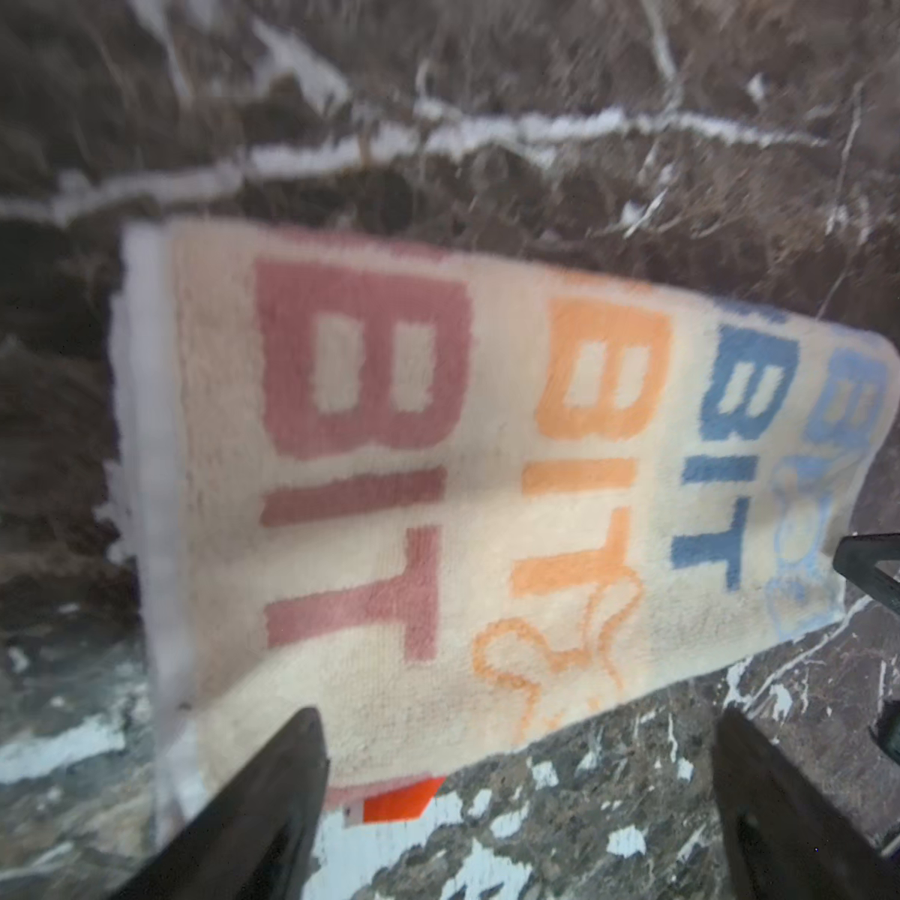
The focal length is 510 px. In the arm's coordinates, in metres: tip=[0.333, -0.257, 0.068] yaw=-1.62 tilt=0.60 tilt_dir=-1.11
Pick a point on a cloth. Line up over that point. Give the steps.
Cloth: pixel (496, 485)
Where the gripper would land: (424, 632)
Offset right in the image ≈ 0.019 m
Offset up in the image ≈ 0.034 m
Image right, in the arm's axes = (cos(yaw), sin(yaw)) = (cos(-1.62), sin(-1.62)) = (-0.049, -0.999)
Image up, in the arm's axes = (-sin(yaw), cos(yaw)) = (0.999, -0.049)
Move = offset right × image right + offset up × image up = 0.019 × (-0.049, -0.999) + 0.034 × (0.999, -0.049) = (0.033, -0.021) m
New position = tip + move = (0.333, -0.257) + (0.033, -0.021) = (0.366, -0.278) m
Distance to move = √(0.033² + (-0.021)²) = 0.039 m
Lined up to begin with (within 0.02 m)? 0.039 ≥ 0.02, so no
